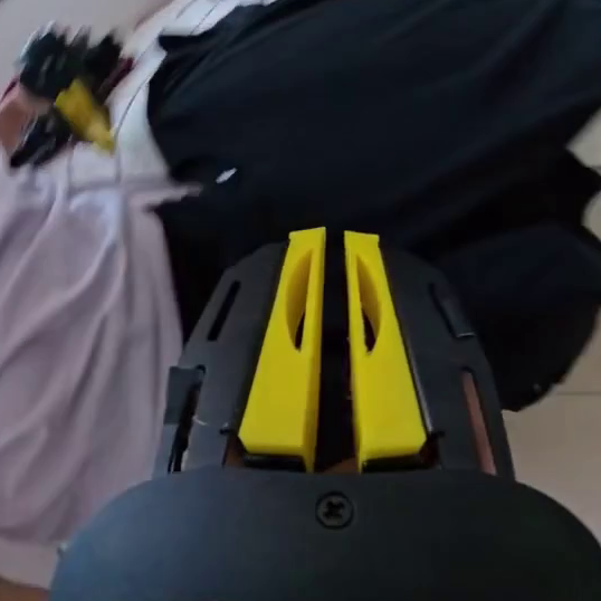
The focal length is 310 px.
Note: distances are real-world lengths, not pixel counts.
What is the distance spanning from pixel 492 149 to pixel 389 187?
99mm

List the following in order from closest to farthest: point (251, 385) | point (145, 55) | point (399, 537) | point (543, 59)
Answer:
point (399, 537)
point (251, 385)
point (543, 59)
point (145, 55)

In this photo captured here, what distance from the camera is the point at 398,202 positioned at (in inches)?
9.44

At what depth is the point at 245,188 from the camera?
30.7 centimetres

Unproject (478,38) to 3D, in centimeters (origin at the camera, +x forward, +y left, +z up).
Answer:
(23.3, -19.0, 29.1)

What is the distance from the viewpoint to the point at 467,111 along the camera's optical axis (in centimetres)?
23.1

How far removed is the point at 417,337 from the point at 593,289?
0.216 meters

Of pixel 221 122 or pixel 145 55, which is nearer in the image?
pixel 221 122

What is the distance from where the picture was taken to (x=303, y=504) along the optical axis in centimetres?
4.8

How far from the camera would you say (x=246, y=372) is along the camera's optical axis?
75 millimetres

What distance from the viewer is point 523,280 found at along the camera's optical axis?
19.3 cm

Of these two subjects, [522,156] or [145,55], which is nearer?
[522,156]

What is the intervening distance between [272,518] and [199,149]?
40.8cm

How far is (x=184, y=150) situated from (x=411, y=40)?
315 mm

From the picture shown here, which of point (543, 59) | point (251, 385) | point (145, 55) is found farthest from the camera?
point (145, 55)

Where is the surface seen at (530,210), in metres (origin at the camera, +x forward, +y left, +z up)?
(0.206, -0.188, 0.072)

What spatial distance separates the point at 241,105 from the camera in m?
0.341

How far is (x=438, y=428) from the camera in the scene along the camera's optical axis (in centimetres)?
6.1

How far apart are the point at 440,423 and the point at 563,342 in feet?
0.703

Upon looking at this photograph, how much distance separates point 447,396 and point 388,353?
0.71 inches

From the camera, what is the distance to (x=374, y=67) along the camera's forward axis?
0.908 feet

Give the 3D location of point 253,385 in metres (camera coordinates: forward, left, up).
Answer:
(0.073, 0.011, -0.020)

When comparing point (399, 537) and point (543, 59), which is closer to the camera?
point (399, 537)
